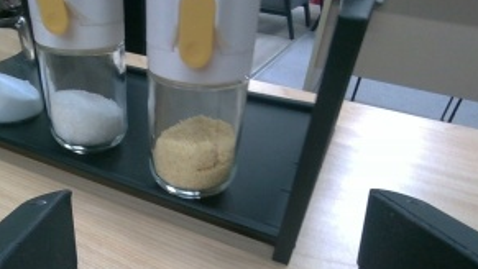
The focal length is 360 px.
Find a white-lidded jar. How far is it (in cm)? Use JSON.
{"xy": [202, 20], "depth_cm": 15.7}
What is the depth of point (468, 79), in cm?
120.1
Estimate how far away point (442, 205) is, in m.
0.261
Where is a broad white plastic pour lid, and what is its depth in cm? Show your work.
Position in the image: (87, 30)
Edges: (32, 19), (122, 19)
Size in pixels = 122 - 32 = 90 px
Actual size ≈ 5.5 cm
Depth = focal length · actual size / size in pixels = 360 · 5.5 / 90 = 22.0 cm
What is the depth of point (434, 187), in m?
0.278
